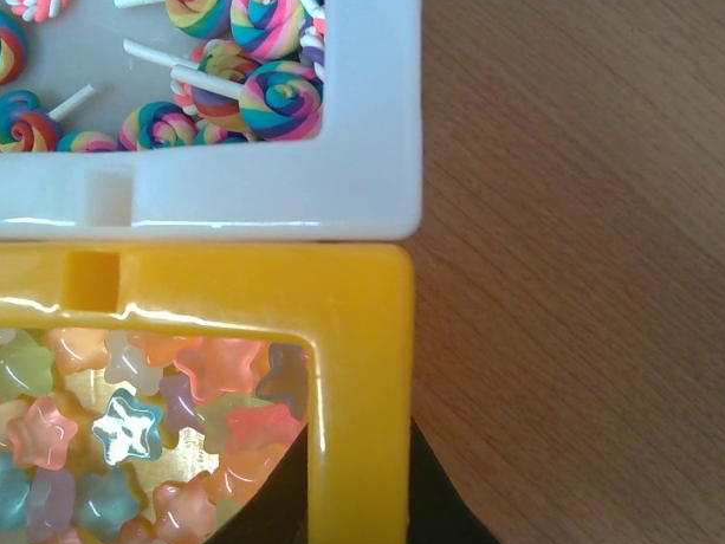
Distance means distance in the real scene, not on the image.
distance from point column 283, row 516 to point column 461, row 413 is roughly 0.080 metres
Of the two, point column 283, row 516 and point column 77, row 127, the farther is point column 77, row 127.
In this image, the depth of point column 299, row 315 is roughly 0.070 metres.
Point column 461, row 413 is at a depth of 0.132 metres.
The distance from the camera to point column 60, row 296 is 0.074 metres.
